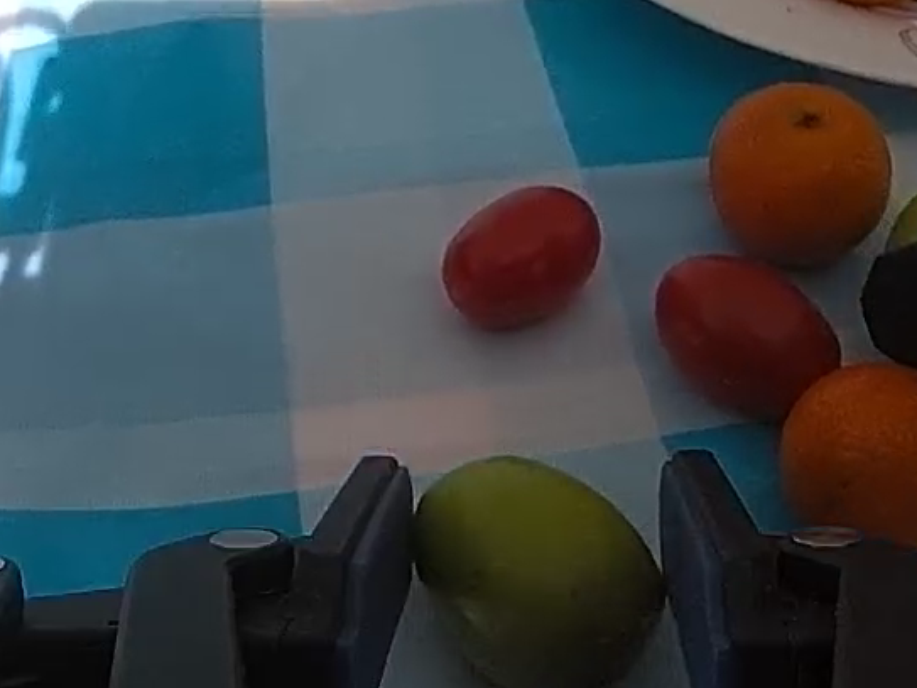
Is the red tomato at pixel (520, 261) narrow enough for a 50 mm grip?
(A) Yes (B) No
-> (A) Yes
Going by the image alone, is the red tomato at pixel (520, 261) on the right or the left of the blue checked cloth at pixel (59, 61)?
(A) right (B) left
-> (A) right
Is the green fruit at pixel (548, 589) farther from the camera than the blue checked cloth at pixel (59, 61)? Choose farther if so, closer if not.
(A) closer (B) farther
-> (A) closer
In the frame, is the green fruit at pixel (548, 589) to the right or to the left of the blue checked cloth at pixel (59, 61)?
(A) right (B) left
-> (A) right
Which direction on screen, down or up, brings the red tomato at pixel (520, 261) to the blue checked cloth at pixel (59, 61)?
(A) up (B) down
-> (A) up
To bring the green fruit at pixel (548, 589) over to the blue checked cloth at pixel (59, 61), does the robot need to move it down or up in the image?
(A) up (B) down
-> (A) up
